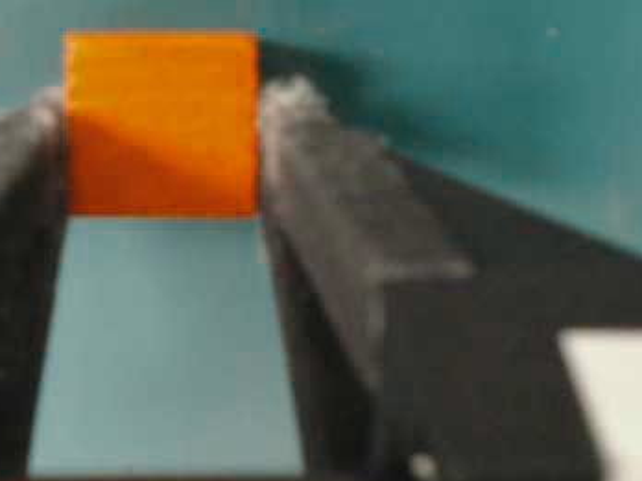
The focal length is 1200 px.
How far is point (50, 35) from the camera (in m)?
0.178
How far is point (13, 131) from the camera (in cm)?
13.3
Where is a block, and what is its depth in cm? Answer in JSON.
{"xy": [161, 122], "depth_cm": 15.3}
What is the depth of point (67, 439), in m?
0.183
